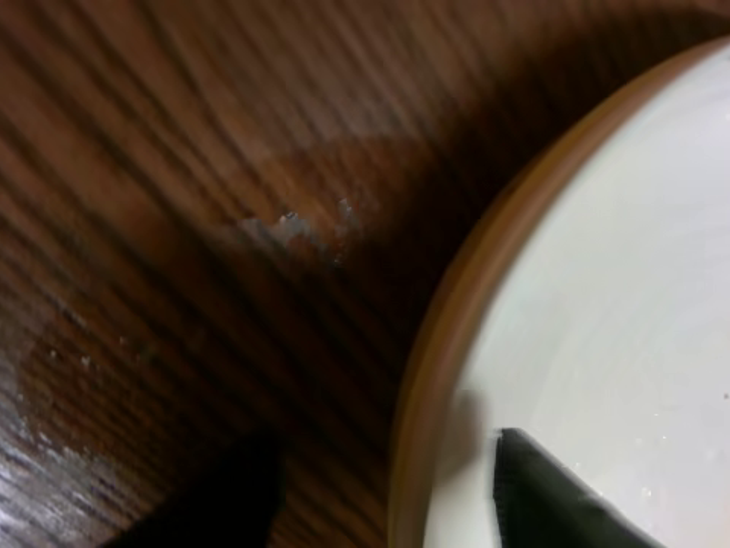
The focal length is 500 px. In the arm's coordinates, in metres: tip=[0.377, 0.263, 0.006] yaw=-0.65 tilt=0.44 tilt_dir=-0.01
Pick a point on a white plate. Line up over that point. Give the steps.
White plate: pixel (668, 355)
Spot straight below the gripper: (359, 417)
Offset right in the picture ≈ 0.084 m
Offset up in the picture ≈ 0.006 m
Picture right, in the arm's axes = (cos(yaw), sin(yaw)) = (cos(-0.65), sin(-0.65)) = (0.796, -0.605)
Picture up, in the arm's axes = (-sin(yaw), cos(yaw)) = (0.605, 0.796)
Move = offset right · picture right + offset up · picture up = 0.084 · (0.796, -0.605) + 0.006 · (0.605, 0.796) = (0.070, -0.046) m
Target = tip + move = (0.377, 0.263) + (0.070, -0.046) = (0.447, 0.217) m
Length of the move = √(0.070² + (-0.046)²) = 0.084 m
Lined up already (within 0.02 m)? 0.084 ≥ 0.02, so no
